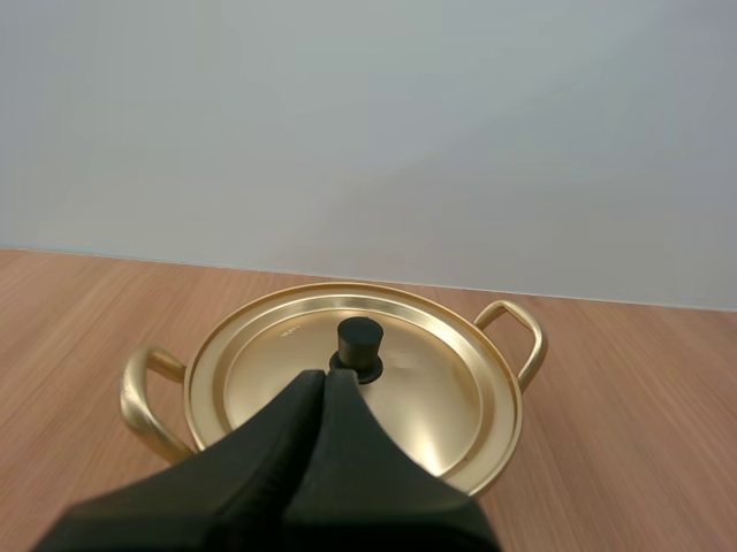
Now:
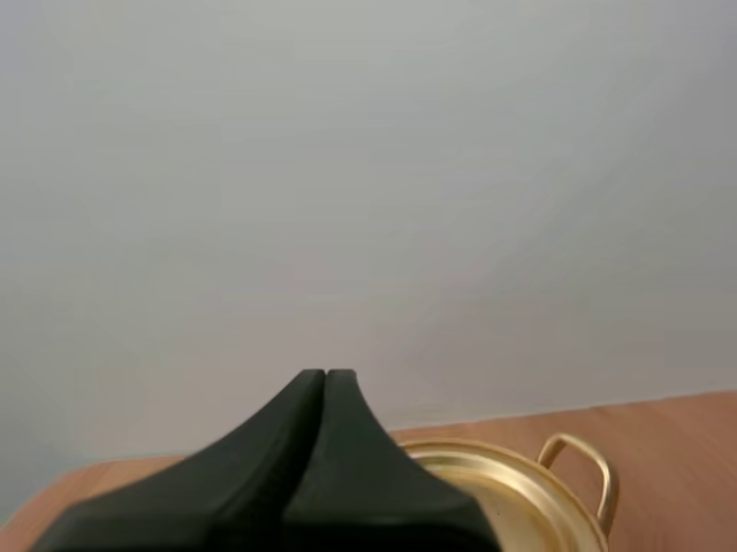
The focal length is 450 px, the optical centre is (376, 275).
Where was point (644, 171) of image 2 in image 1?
[663, 60]
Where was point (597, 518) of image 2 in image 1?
[517, 377]
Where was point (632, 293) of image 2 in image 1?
[601, 191]
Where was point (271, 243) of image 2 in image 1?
[235, 36]
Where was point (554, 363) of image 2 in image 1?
[505, 244]
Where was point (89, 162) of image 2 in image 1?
out of view
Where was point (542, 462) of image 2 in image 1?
[478, 324]
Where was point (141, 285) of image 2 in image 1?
[64, 50]
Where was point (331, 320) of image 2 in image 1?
[289, 146]
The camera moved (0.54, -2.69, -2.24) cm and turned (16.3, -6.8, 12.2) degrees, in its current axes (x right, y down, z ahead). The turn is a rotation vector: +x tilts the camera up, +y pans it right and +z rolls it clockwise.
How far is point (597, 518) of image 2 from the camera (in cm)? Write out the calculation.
Match in image 1: (517, 377)
Lens distortion: small
With the camera's turn undone = (517, 377) rotated by (-16.3, 6.8, -12.2) degrees = (634, 488)
Disparity in x = 634 - 597 = 37 px
Pixels from centre = 634 - 376 = 258 px
Depth = (focal length × move right - pixels from centre × move ahead) / disparity = (450 × 0.54 - 258 × (-2.24)) / 37 = (243 - (-577.92)) / 37 = 820.92 / 37 = 22.2 cm
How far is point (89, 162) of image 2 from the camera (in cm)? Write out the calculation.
Match in image 1: out of view, so can't triangulate
Depth by eye ≈ 37.5 cm
